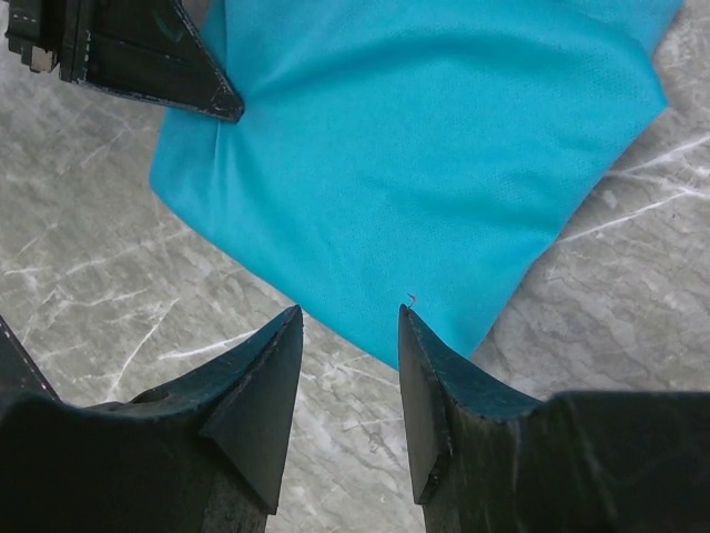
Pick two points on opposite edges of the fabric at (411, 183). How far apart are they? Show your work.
True size ≈ 24.2 cm
Edges: (152, 183), (595, 183)
Size in the image = 595 - 152 = 443 px
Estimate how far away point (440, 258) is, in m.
0.219
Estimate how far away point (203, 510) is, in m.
0.068
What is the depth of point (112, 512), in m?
0.046
